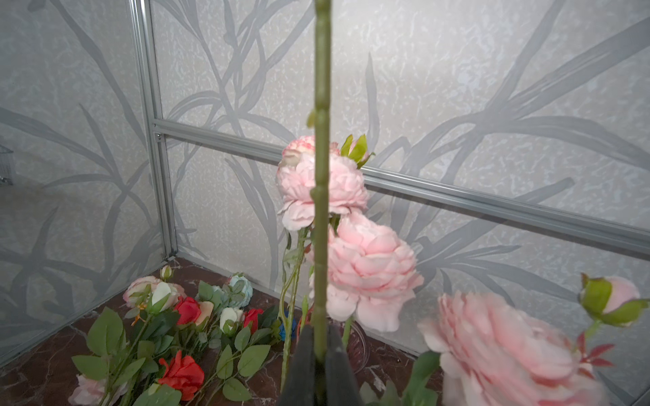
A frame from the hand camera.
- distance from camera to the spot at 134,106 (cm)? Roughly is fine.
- It's roughly 60 cm from the lens.
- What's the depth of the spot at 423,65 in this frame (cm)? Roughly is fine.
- The depth is 41 cm.
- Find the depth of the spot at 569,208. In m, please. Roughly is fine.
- Somewhere near 0.40 m.
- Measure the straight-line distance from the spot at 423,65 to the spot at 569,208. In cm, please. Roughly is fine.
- ~34 cm
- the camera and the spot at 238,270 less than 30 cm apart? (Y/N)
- N
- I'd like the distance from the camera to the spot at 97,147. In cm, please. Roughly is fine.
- Roughly 55 cm from the viewpoint.
